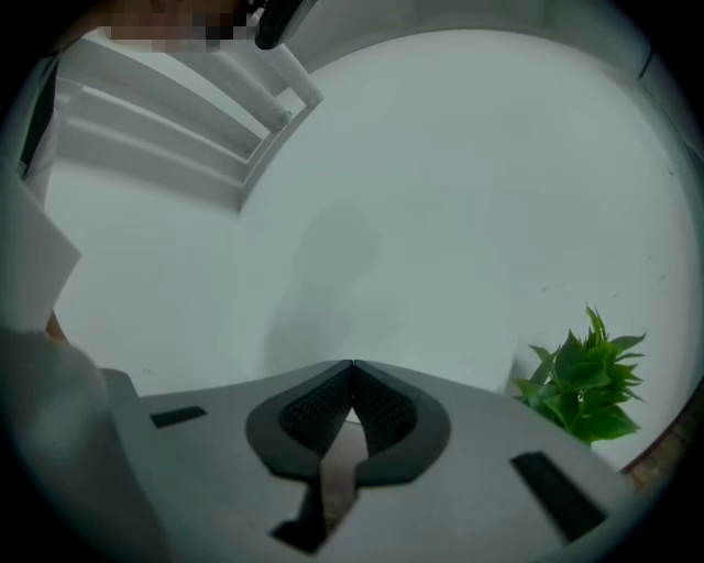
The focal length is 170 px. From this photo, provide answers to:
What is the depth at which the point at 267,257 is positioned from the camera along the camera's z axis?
566mm

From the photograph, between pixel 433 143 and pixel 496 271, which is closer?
pixel 496 271

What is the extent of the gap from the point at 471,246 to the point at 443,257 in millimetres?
68

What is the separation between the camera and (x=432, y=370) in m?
0.334

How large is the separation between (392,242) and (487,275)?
23.1 cm

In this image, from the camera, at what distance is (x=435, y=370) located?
332 millimetres

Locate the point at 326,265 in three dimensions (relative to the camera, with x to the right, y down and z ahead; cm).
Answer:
(-7.3, -3.9, 46.2)

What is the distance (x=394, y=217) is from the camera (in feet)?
1.281

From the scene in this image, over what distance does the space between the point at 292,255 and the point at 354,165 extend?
342 millimetres

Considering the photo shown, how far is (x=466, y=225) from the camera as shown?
322mm

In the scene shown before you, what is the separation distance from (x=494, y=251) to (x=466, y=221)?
0.090 metres

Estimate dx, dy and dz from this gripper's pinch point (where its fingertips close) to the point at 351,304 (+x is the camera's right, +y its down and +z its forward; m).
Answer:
(0.006, 0.011, 0.320)

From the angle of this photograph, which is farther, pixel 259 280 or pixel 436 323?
pixel 259 280

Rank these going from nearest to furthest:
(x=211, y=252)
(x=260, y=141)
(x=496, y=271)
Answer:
(x=496, y=271) → (x=211, y=252) → (x=260, y=141)

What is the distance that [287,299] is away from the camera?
1.689ft

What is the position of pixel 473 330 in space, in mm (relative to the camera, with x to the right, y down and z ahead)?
(264, 111, 306)

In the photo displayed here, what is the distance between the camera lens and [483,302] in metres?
0.302

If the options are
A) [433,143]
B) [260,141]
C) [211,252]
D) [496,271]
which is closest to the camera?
[496,271]

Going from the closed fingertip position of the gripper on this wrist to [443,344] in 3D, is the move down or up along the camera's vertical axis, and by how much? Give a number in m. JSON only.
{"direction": "down", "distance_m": 0.093}

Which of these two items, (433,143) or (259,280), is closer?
(433,143)

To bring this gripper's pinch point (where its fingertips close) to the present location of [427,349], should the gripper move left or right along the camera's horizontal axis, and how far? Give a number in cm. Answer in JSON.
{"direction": "right", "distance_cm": 17.9}

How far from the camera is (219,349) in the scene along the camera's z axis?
0.521 meters

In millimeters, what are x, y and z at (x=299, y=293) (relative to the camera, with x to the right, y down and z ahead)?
(-160, 42, 496)

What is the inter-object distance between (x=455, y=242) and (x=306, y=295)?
0.421m

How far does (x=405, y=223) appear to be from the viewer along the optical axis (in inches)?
14.95

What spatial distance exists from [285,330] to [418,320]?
41.0cm

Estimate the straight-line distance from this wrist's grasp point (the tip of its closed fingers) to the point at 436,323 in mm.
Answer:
308
